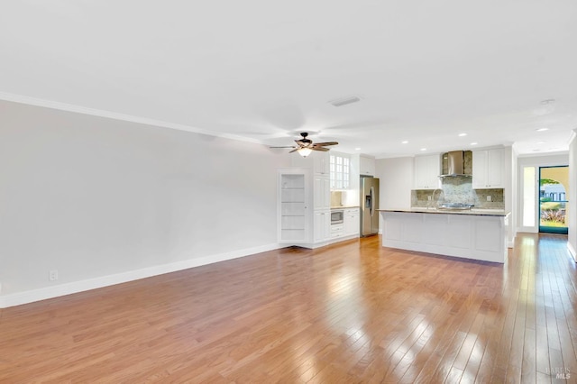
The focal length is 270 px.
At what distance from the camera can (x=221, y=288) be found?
397cm

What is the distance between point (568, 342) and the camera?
2.49 metres

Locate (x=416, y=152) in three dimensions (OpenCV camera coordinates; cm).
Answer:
(381, -117, 817)

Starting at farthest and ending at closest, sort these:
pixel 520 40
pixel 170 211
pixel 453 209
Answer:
pixel 453 209 → pixel 170 211 → pixel 520 40

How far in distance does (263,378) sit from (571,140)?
821cm

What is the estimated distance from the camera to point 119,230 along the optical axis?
423cm

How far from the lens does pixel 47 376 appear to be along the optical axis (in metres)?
2.09

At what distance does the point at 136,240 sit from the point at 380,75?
4.25 m

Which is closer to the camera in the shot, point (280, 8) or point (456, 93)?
point (280, 8)

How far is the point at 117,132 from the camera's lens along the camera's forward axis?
4242 mm

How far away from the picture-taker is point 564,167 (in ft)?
28.6

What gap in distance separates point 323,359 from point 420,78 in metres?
2.88

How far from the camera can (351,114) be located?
13.6 ft

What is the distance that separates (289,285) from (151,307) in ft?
6.11

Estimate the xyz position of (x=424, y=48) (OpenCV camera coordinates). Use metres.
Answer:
(1.13, -1.20, 2.28)

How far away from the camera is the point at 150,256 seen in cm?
457

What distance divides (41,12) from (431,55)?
298 centimetres

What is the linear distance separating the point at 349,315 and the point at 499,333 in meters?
1.44

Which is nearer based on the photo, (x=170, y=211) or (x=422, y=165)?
(x=170, y=211)

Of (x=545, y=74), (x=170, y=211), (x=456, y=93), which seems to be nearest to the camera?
(x=545, y=74)

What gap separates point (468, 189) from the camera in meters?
7.71

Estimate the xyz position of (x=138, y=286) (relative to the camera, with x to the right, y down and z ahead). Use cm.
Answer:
(-225, 141, 409)

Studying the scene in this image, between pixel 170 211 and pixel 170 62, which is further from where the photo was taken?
pixel 170 211
